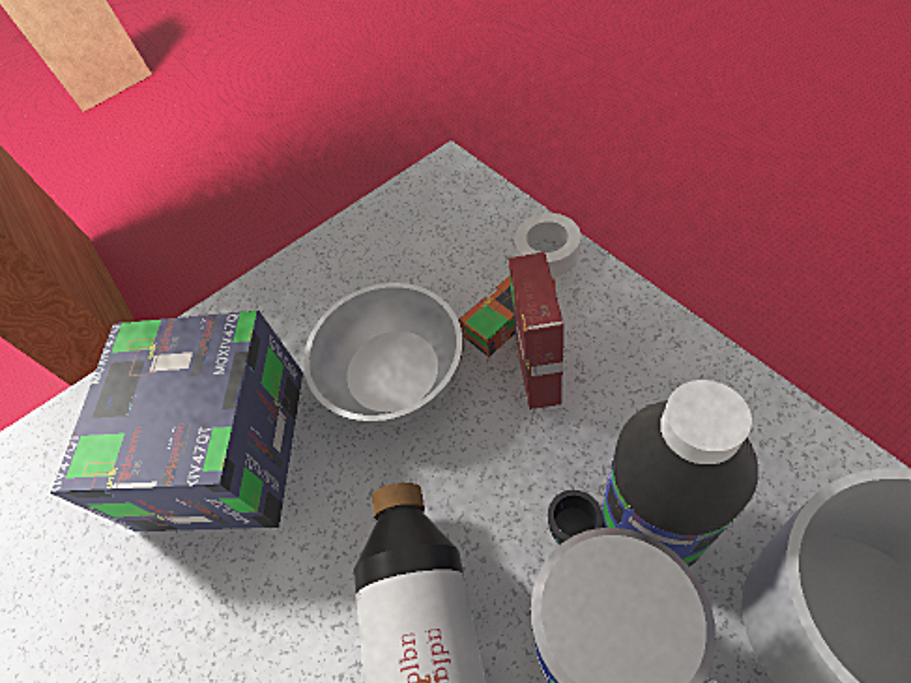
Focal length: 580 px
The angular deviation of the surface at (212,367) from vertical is 90 degrees.
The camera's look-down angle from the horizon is 56 degrees.
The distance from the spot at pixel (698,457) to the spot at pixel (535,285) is 5.6 in.
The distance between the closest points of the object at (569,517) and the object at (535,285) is 2.6 in.
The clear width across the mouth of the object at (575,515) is 0.9 in.
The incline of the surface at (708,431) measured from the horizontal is 0 degrees.
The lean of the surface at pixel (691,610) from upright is 89 degrees.
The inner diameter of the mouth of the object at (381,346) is 4.1 in.
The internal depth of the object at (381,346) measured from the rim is 1.2 in.
